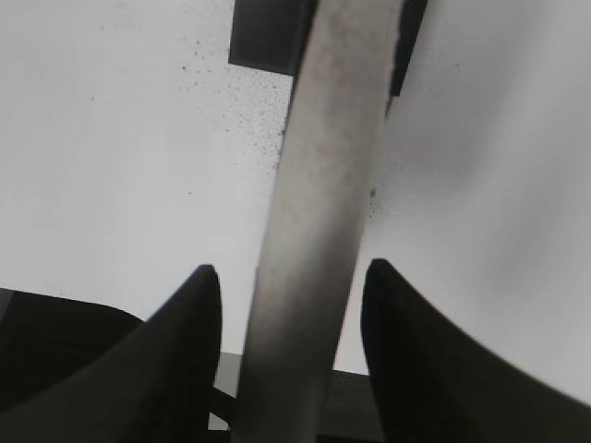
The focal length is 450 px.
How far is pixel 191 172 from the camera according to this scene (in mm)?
232

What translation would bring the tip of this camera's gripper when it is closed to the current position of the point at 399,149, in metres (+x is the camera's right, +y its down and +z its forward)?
(0.051, -0.053, 0.101)

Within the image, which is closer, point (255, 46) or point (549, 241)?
point (255, 46)

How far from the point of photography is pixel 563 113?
211mm

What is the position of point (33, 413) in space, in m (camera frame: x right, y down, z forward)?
(-0.035, 0.028, 0.061)

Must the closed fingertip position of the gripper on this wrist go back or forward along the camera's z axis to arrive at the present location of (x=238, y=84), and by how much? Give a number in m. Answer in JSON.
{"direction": "forward", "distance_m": 0.088}

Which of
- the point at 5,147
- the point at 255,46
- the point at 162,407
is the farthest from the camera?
the point at 5,147

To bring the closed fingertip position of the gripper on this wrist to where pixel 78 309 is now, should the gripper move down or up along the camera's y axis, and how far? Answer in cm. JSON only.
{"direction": "down", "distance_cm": 4.2}

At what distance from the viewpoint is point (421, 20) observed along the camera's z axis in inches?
7.46

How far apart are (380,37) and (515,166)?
0.18 metres

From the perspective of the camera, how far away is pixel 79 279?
270 mm

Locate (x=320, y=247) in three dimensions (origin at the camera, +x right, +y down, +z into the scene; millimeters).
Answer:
(4, 7, 76)

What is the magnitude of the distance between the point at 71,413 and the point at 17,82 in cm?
19.9

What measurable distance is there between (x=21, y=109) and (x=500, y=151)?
23.1 cm

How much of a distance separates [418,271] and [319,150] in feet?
0.67

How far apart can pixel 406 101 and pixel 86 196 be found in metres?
0.17

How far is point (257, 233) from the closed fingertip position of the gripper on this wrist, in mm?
130

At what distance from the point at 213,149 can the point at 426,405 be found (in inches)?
6.91

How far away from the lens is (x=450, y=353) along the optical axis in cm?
7.7

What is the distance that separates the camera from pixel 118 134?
0.22 metres

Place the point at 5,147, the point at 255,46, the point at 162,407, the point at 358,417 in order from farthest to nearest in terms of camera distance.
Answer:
the point at 358,417, the point at 5,147, the point at 255,46, the point at 162,407

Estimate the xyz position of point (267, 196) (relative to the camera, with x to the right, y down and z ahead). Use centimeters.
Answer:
(-1.6, -0.4, 23.7)

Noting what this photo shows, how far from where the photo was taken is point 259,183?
0.767ft

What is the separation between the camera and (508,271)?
10.12 inches

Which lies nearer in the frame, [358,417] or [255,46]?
[255,46]

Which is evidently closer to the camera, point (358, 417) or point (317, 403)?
point (317, 403)

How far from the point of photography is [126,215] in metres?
0.25
